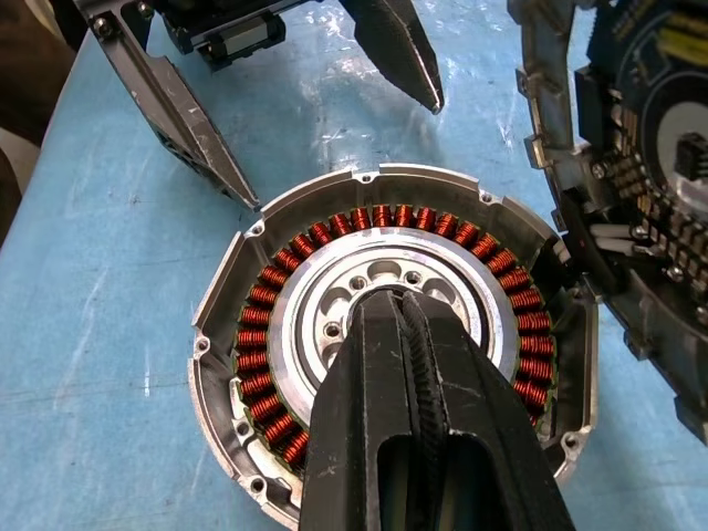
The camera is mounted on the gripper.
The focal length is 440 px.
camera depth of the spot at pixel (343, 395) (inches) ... 2.6
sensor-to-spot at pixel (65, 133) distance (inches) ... 7.6
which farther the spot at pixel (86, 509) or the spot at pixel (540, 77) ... spot at pixel (86, 509)
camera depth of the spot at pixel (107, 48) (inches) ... 5.4
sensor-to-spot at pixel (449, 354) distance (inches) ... 2.7
